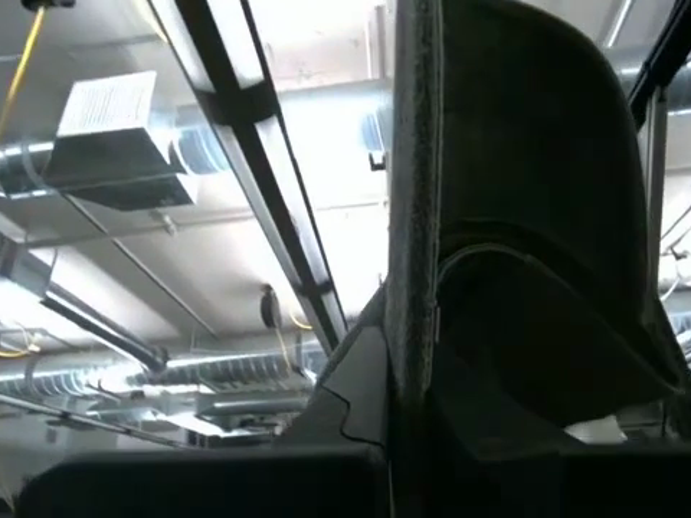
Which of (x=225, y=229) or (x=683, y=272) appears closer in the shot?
(x=225, y=229)

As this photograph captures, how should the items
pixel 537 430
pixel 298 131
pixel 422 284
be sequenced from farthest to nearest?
pixel 298 131 → pixel 422 284 → pixel 537 430

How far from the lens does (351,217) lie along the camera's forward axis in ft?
10.742

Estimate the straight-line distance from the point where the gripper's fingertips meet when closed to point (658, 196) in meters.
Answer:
0.783

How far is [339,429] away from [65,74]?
2.755 metres

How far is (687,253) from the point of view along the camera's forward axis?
3.834 metres

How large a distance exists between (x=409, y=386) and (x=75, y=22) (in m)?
2.568

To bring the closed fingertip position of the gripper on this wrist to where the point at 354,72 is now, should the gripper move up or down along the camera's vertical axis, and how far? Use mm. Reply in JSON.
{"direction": "up", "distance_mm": 976}

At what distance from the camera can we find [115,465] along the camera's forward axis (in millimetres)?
35

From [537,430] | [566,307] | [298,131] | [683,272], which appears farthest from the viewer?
[683,272]

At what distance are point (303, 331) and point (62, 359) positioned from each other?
227.5 centimetres

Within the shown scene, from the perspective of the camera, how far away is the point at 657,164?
0.718m

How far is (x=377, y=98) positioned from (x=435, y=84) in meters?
2.128

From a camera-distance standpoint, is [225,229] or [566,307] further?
[225,229]

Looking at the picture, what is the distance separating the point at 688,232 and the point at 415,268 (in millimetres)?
4445

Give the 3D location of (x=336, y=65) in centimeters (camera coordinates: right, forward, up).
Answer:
(-4.8, 235.2, 97.5)

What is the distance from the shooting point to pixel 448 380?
77 mm

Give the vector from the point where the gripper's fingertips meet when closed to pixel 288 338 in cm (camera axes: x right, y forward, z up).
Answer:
(-55.5, 434.3, -74.3)

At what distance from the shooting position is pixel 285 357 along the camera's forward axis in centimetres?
447.6

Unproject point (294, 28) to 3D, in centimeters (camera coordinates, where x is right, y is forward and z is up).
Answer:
(-24.0, 217.9, 107.9)

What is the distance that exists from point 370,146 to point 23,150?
159.1cm

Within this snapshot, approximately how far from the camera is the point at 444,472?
6.9 centimetres

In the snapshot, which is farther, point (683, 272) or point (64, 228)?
point (683, 272)

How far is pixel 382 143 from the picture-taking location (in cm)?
221.3

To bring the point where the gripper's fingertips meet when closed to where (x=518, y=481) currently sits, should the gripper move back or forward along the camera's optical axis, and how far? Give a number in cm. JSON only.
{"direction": "back", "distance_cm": 6.4}

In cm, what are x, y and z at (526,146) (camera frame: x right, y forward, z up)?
(6.7, 17.3, 4.2)

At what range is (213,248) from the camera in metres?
3.489
